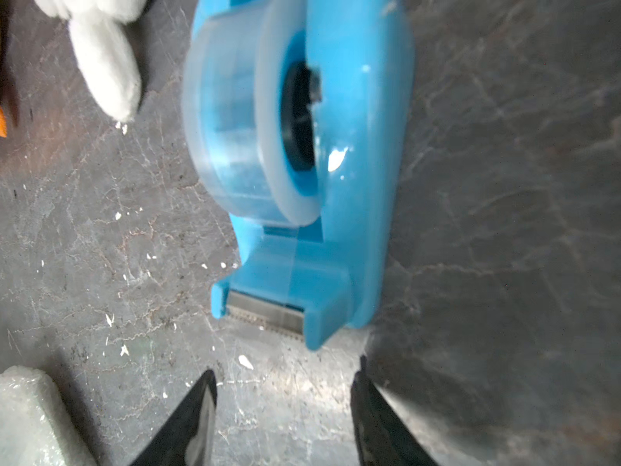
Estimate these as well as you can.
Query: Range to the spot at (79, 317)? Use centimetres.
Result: approximately 19.8 cm
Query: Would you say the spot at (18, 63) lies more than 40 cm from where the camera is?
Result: no
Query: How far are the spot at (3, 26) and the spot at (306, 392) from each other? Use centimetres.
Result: approximately 36.7 cm
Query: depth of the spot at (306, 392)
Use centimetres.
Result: approximately 11.4 cm
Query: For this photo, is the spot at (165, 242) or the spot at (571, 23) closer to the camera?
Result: the spot at (571, 23)
